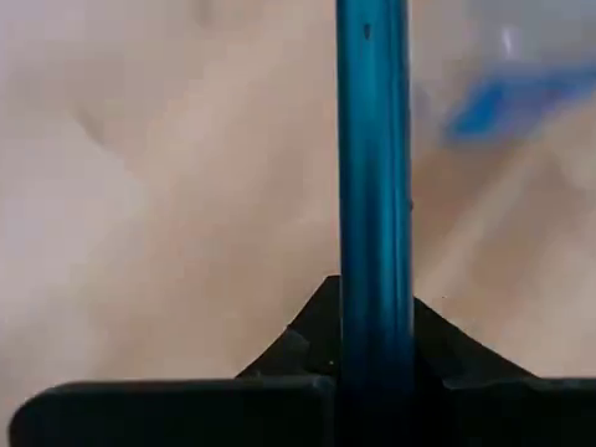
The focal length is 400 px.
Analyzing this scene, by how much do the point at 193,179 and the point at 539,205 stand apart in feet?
0.737

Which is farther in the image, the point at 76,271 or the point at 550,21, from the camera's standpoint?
the point at 550,21

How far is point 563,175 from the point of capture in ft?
0.861

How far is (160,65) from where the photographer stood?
0.779ft

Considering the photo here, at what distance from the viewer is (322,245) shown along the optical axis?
0.242 m

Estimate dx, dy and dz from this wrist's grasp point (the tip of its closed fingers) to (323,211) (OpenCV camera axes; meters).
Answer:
(-0.002, -0.027, 0.135)

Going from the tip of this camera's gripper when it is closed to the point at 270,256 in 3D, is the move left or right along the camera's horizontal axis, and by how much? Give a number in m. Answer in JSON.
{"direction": "left", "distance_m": 0.034}

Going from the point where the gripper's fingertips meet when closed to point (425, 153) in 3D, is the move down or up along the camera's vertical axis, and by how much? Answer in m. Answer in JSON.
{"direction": "up", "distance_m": 0.065}

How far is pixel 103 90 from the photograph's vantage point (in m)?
0.233

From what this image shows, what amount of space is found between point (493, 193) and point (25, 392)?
0.973ft

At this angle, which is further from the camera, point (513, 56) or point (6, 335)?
point (513, 56)

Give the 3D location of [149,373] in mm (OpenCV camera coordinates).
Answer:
(-82, 83, 228)

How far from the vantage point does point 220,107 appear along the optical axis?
240 mm

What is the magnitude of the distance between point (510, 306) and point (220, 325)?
0.609ft

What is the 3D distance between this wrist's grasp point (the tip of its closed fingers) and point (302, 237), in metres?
0.134

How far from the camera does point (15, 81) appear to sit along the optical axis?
228mm

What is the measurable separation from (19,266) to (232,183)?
121 mm

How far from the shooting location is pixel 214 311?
23.3 cm

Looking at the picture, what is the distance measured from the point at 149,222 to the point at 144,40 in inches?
4.13

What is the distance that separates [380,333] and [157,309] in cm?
19.5

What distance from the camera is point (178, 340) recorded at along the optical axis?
23.0cm

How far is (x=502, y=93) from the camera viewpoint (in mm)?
260

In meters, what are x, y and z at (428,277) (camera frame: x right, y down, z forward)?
(0.083, 0.034, 0.249)

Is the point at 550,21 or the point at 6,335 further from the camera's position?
the point at 550,21

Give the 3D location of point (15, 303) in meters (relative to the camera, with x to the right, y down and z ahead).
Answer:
(-0.150, 0.043, 0.223)
